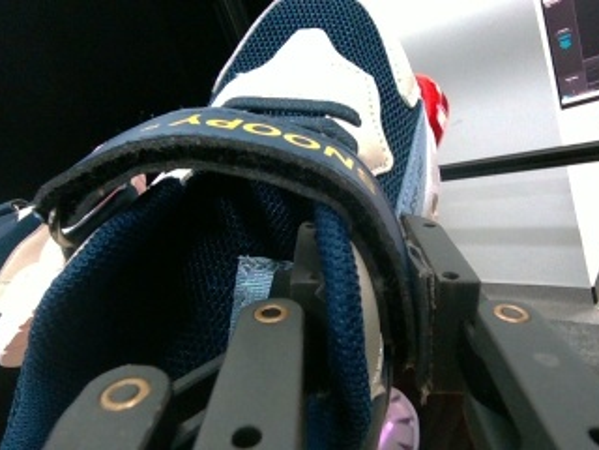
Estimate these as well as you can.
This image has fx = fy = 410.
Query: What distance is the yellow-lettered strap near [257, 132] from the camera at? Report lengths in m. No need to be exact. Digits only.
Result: 0.07
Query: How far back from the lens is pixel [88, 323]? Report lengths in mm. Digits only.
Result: 84
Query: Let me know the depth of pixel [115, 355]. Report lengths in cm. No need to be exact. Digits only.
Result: 9
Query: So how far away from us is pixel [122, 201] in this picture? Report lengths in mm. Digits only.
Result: 83
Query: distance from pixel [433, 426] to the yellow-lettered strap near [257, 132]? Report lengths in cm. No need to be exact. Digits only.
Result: 34
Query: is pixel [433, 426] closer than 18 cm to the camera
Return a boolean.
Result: False
